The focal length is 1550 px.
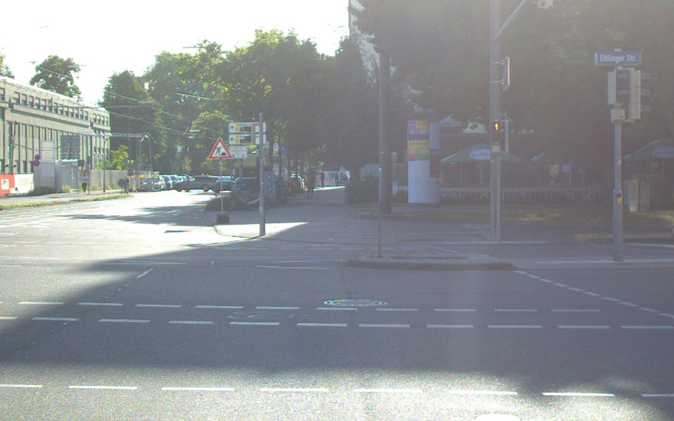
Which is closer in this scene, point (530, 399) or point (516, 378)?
point (530, 399)

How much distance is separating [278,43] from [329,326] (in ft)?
198

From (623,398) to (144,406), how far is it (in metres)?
3.55

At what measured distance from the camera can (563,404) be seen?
36.2 ft

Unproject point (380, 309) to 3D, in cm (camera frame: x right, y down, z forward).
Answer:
(52, 116, 1833)

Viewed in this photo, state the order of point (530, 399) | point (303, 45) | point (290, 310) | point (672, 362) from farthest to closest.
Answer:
point (303, 45)
point (290, 310)
point (672, 362)
point (530, 399)

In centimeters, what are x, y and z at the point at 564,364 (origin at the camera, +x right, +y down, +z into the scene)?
(197, 133, 1345)

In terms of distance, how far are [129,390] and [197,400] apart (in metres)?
0.73

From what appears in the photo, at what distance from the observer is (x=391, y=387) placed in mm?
11782

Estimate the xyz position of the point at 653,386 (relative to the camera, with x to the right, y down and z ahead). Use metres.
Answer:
(2.48, 1.37, 12.13)

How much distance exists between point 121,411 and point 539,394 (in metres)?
3.17

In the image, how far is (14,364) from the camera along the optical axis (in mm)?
12923

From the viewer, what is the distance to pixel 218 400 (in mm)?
11009

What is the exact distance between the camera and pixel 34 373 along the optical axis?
12339 mm

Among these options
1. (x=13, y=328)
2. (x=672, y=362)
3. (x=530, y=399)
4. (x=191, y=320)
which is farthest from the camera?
(x=191, y=320)

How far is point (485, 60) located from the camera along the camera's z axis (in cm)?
4726

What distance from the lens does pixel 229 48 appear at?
7892 cm

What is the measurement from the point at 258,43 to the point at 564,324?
63719 millimetres

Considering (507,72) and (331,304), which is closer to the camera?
(331,304)

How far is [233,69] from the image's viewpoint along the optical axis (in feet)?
251

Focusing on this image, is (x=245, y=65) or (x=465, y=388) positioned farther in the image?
(x=245, y=65)

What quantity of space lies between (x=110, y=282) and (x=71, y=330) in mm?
6304

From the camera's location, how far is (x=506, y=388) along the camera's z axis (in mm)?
11815
